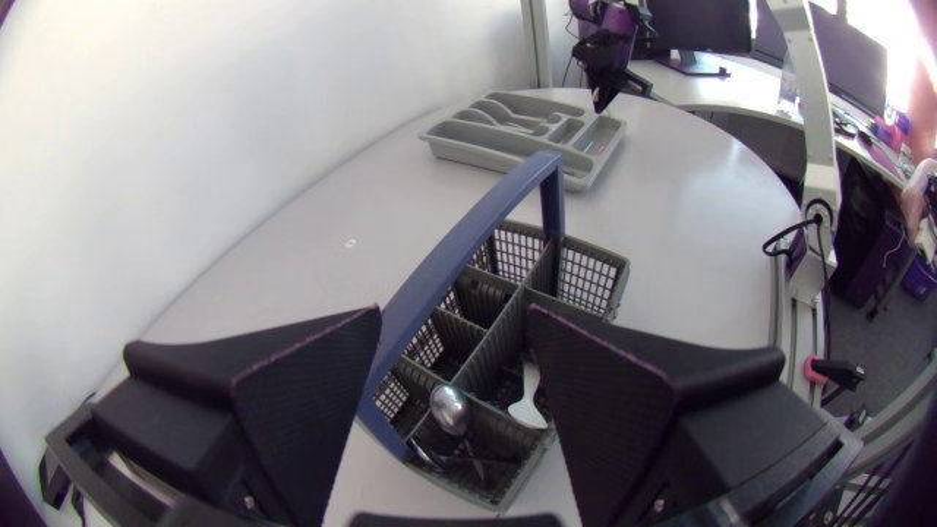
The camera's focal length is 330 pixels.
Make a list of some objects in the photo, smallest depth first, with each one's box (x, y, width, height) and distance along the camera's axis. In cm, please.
metal spoon: [429, 385, 57, 100], 19.3 cm
white plastic utensil: [508, 362, 40, 67], 19.5 cm
gray cutlery tray: [420, 92, 205, 100], 62.5 cm

